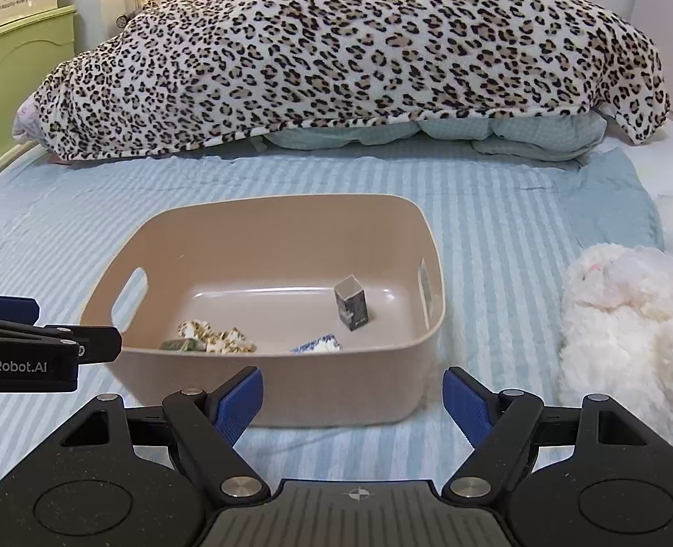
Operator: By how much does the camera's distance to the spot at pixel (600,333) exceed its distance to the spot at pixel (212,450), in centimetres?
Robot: 19.0
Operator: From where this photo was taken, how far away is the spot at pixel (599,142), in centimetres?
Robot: 60.6
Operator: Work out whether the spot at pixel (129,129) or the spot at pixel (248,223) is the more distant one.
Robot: spot at pixel (129,129)
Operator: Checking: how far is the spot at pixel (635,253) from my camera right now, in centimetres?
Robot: 27.0
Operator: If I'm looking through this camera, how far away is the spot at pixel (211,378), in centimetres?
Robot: 25.0
